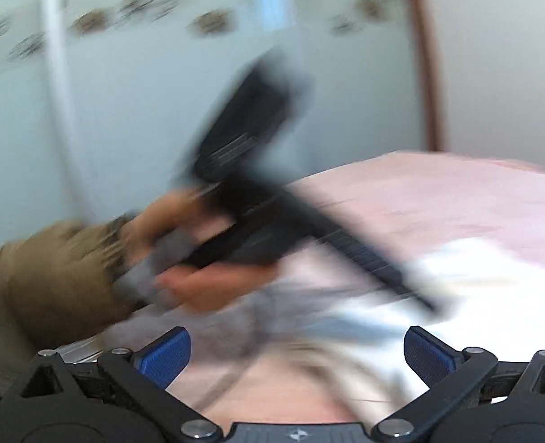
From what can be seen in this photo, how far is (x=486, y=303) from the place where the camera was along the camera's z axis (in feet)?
0.88

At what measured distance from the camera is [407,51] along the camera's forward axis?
1.53 meters

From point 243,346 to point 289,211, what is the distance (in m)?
0.17

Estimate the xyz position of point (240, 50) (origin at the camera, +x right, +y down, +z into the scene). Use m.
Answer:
(-0.116, -0.569, 1.016)

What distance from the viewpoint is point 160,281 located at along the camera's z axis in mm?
249

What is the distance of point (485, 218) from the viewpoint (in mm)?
495

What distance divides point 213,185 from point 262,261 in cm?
6.3

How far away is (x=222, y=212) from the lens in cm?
23.6

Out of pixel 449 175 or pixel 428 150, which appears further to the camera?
pixel 428 150

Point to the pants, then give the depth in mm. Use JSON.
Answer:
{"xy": [503, 310], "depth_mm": 251}

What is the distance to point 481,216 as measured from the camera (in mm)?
507

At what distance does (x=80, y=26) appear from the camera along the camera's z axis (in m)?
0.72

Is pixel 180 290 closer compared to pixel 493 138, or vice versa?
pixel 180 290

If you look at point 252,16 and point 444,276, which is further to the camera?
point 252,16

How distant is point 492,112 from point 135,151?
1.59 meters

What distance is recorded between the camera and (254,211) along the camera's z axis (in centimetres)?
22.6

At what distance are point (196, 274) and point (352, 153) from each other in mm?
1267

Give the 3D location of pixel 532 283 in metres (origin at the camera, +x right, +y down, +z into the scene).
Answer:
(0.276, 0.060, 0.276)
